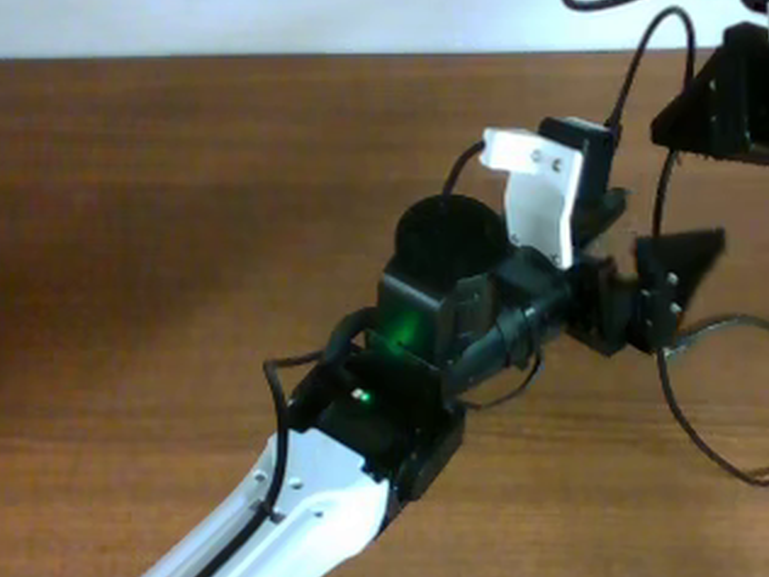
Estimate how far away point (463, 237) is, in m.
0.552
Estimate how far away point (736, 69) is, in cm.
60.0
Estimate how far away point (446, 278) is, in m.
0.538
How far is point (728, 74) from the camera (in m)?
0.636
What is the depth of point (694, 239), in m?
0.643
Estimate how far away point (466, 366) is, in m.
0.613
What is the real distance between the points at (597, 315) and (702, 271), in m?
0.074
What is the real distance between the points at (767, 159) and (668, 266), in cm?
9.5
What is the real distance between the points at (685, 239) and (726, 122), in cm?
6.9
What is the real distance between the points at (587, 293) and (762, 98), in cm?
14.3
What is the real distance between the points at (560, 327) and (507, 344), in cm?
4.0
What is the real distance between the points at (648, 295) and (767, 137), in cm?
10.8
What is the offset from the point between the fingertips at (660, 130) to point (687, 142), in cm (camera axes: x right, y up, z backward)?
1.2, -1.4, 2.6
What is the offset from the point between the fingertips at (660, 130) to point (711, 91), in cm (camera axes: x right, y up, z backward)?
2.5, 1.5, 3.5
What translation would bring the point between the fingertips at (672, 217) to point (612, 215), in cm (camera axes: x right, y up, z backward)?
-3.5, 0.6, -3.0
